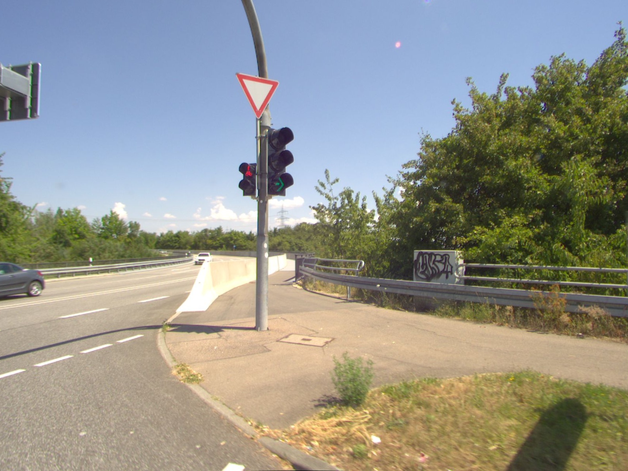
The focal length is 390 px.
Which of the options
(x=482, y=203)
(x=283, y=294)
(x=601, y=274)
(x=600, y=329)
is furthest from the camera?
(x=283, y=294)

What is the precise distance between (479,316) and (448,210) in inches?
142

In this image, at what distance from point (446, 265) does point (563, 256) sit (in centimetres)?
220

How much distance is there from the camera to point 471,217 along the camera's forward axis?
31.9 feet

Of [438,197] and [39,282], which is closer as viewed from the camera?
[438,197]

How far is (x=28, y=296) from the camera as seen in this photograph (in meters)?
14.3

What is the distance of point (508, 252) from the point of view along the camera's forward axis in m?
8.44

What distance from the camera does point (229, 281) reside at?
1552 cm

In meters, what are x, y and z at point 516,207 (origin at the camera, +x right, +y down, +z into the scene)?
(4.90, -0.66, 9.56)

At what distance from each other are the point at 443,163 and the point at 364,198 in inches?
216

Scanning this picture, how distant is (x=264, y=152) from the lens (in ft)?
23.1

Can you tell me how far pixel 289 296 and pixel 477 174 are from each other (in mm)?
6311

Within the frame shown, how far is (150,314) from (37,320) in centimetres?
248

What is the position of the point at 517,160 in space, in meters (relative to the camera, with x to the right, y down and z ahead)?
(5.01, -1.79, 9.77)

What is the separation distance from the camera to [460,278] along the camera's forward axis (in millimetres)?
8169

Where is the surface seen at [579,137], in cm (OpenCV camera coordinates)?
(654, -231, 984)

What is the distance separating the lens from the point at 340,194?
56.3 ft

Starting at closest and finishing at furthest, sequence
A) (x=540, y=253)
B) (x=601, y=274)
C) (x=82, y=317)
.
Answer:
(x=601, y=274) → (x=540, y=253) → (x=82, y=317)

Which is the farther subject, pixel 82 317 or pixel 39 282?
pixel 39 282

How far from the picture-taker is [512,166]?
29.4 ft

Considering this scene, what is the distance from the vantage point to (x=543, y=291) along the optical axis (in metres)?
7.23

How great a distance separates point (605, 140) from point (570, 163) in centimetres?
177

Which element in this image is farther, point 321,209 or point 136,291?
point 321,209
